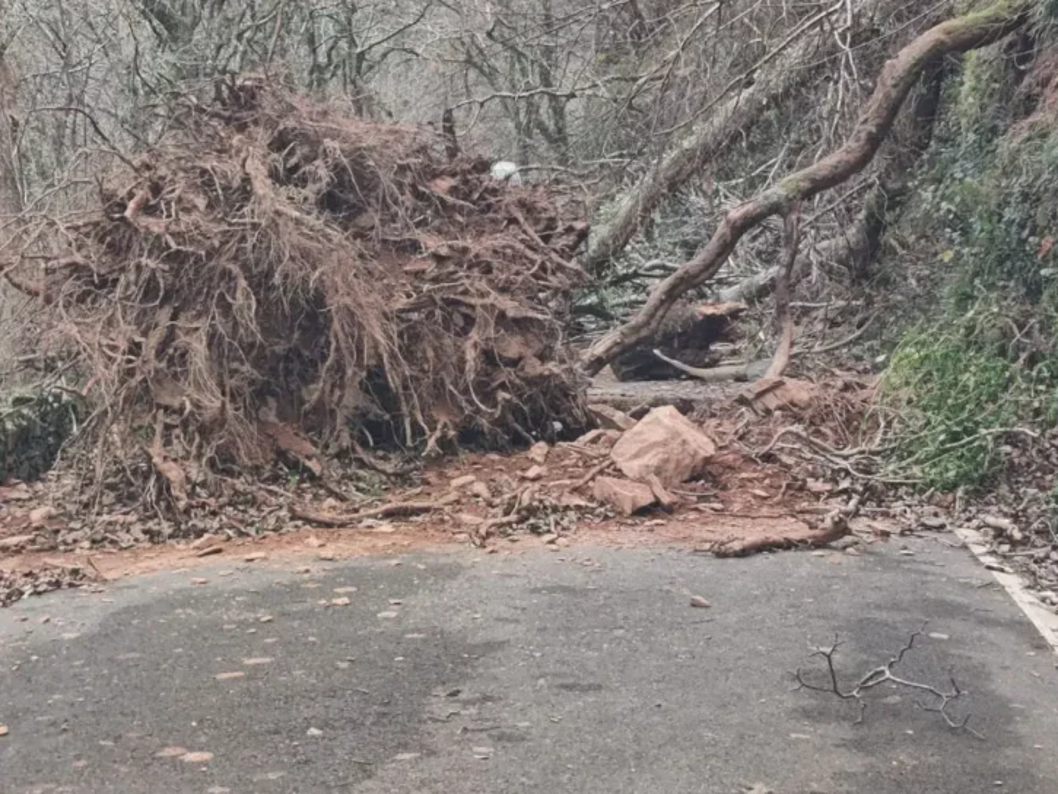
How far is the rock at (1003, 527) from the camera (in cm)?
863.3
